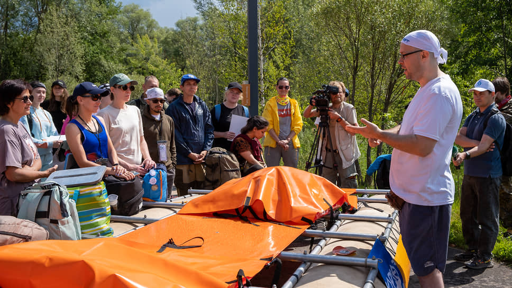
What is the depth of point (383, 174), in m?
4.980
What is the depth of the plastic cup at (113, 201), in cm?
357.8
